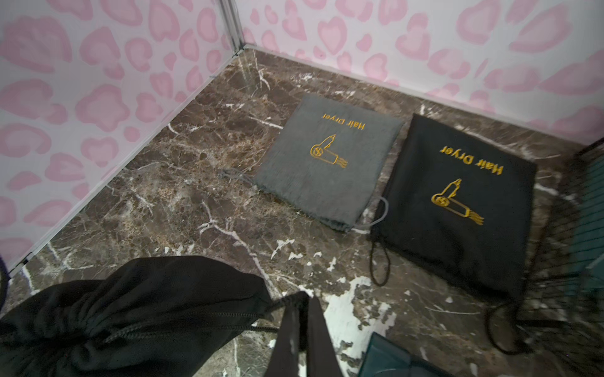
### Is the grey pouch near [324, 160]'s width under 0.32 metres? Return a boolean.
true

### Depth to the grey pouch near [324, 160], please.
From where the picture was taken, the grey pouch near [324, 160] is about 38.7 centimetres away.

